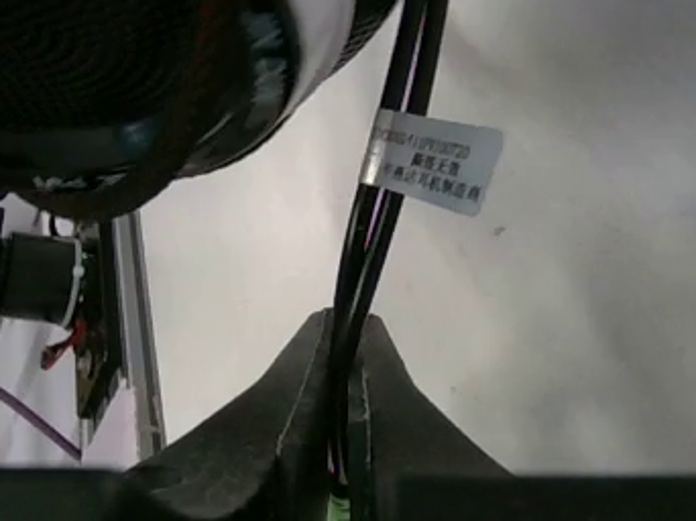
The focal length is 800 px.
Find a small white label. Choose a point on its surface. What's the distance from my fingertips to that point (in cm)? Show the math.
Where the fingertips would meet: at (347, 333), depth ≈ 14.9 cm
Small white label: at (438, 167), depth ≈ 11.4 cm
Forward = object depth - fingertip depth = 11.4 - 14.9 = -3.5 cm
Right of the fingertips ≈ 1.4 cm
Down from the fingertips ≈ -2.7 cm
Total distance = √(forward² + right² + down²) = √((-3.5)² + 1.4² + (-2.7)²) = 4.6 cm
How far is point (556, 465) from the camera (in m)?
0.176
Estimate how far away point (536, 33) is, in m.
0.208
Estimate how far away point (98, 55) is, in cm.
8.8
